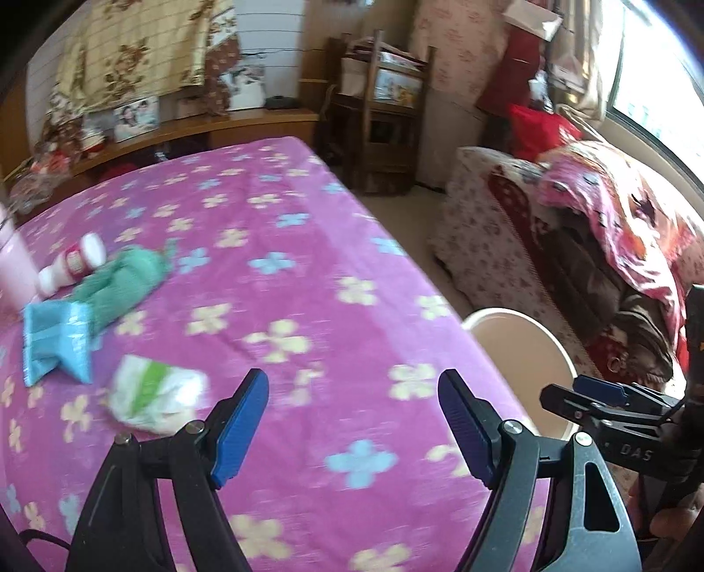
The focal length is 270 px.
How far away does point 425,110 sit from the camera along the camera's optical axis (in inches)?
46.75

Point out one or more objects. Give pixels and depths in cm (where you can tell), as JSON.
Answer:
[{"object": "small red-and-white bottle", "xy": [73, 264]}, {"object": "bin", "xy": [524, 343], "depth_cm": 43.1}, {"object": "pink bottle", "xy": [16, 269]}, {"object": "pink flowered bedspread", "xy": [308, 273], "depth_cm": 28.1}, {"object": "blue packet", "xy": [57, 343]}, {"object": "green cloth", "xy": [128, 282], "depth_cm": 19.3}]

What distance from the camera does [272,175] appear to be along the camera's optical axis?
0.437 metres

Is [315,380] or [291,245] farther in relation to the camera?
[291,245]

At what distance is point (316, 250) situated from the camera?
308mm

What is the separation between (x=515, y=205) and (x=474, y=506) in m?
0.714

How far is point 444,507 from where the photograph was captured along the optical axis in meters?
0.146

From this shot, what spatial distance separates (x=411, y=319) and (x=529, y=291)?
582 millimetres

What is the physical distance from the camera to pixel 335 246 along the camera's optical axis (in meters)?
0.319

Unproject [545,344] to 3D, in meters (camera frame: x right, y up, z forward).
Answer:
(0.355, -0.077, 0.398)

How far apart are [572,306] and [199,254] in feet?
2.416

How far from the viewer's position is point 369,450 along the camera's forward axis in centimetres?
17.2

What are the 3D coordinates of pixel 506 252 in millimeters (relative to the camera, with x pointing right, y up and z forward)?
(458, 148, 694)

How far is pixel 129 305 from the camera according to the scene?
0.659 feet

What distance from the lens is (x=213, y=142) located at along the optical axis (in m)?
1.003

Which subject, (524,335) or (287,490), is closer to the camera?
(287,490)

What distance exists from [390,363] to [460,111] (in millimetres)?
1621

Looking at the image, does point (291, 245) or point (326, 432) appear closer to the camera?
point (326, 432)
